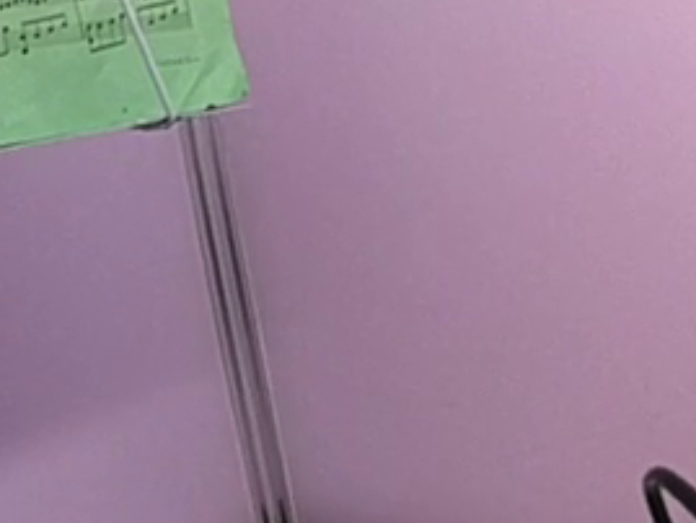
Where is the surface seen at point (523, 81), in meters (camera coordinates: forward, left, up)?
(0.694, -0.141, 0.146)

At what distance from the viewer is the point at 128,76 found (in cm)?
33.8

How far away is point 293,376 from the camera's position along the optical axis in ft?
2.98

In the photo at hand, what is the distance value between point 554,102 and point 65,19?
45.3cm

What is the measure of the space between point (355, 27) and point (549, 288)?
284 millimetres

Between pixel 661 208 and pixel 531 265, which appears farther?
pixel 531 265

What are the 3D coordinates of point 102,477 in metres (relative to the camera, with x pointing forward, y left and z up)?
(0.782, 0.229, -0.200)

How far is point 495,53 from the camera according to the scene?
2.303ft

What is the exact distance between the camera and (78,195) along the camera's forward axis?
0.78m

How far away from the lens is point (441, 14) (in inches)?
28.46

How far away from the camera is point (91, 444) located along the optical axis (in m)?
0.78

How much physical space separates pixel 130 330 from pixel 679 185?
50.9 centimetres

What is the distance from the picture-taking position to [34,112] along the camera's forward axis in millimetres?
308

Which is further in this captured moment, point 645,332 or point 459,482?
point 459,482

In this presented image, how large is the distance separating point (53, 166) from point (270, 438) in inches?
14.85

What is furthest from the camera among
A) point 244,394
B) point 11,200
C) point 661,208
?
point 244,394

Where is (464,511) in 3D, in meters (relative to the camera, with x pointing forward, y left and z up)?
(0.815, -0.114, -0.236)

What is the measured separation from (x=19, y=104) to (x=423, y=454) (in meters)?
0.61

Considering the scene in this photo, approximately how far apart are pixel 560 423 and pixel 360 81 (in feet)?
1.14

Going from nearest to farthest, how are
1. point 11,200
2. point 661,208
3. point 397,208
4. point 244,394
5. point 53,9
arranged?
1. point 53,9
2. point 661,208
3. point 11,200
4. point 397,208
5. point 244,394

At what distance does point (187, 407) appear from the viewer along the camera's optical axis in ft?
2.87

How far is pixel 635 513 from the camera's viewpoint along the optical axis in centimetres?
71.1

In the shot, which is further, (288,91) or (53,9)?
(288,91)
